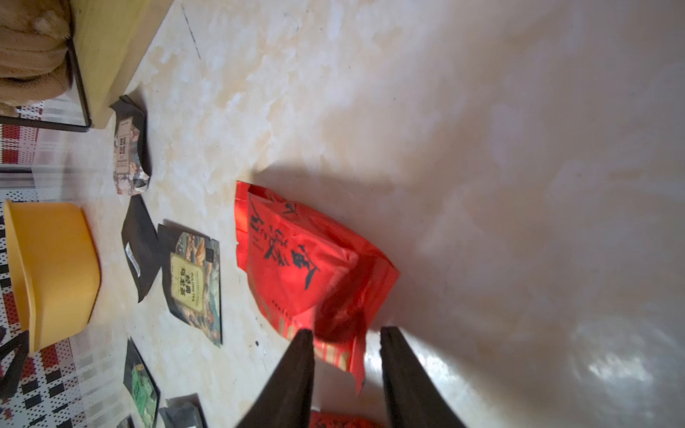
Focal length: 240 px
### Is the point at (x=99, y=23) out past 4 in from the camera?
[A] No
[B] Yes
B

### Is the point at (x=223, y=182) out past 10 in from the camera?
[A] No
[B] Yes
A

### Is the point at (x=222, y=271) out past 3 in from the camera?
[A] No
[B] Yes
B

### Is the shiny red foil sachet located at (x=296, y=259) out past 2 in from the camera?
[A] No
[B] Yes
B

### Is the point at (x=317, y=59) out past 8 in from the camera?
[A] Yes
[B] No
B

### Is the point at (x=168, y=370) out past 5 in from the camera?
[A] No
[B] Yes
B

